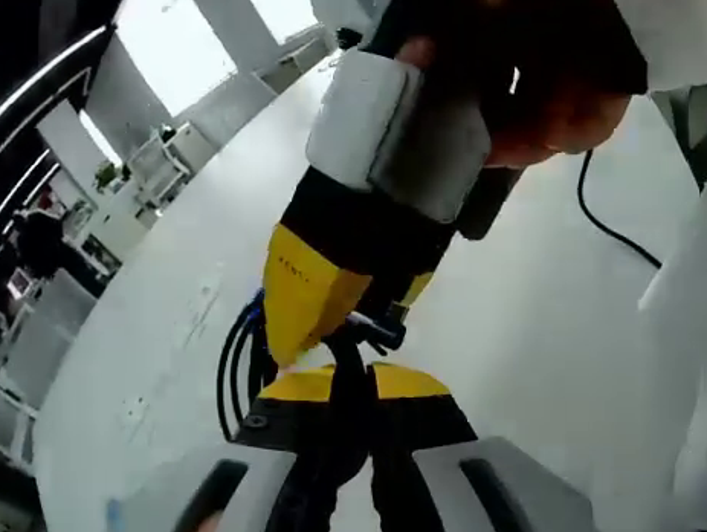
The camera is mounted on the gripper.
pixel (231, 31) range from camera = 218 cm
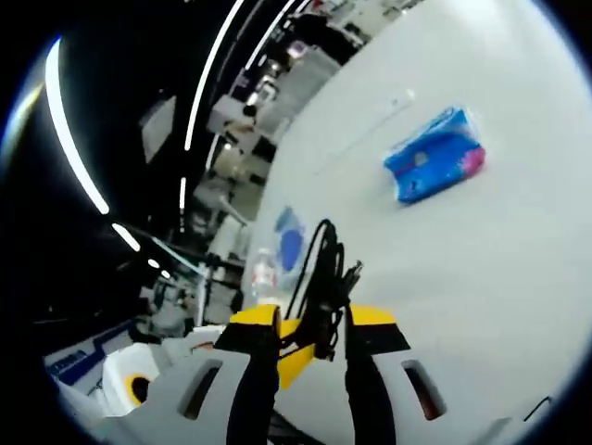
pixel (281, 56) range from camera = 222 cm
